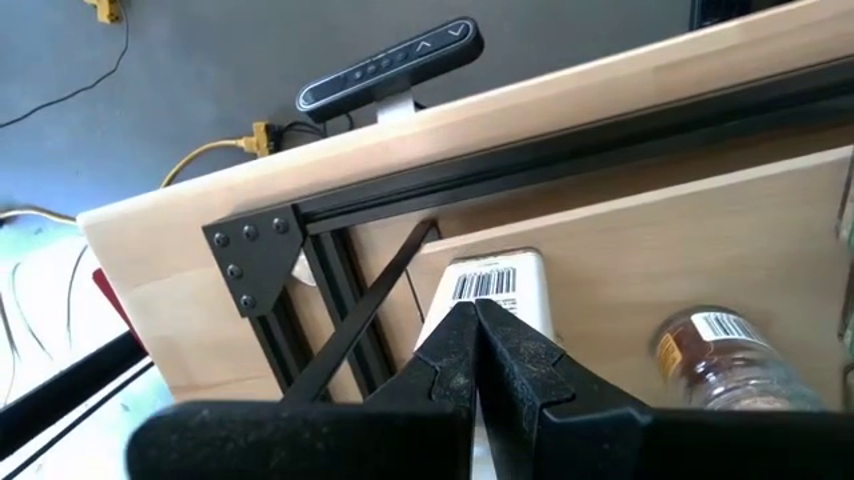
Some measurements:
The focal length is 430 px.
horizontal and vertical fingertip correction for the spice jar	right: 9.0 centimeters and down: 3.4 centimeters
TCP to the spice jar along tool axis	2.3 centimeters
